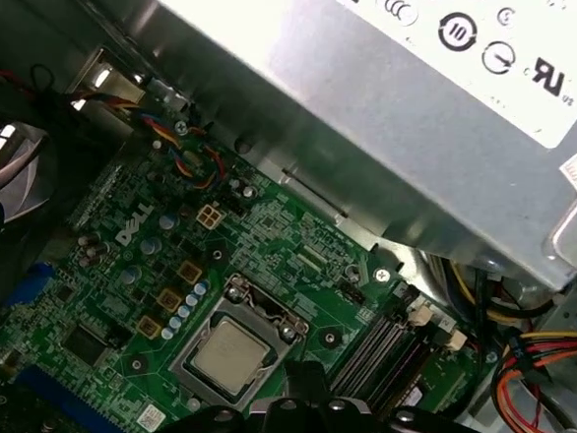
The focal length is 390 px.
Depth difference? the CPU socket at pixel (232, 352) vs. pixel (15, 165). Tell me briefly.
About 7 centimeters.
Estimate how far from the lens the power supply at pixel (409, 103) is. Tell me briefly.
Approximately 7 centimeters.
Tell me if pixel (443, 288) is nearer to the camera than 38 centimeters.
Yes.
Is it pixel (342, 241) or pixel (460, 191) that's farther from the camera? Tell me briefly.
I think pixel (342, 241).
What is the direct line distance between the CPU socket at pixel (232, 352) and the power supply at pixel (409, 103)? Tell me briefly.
Just about 17 centimeters.
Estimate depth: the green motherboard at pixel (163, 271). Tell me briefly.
It's 21 centimeters away.
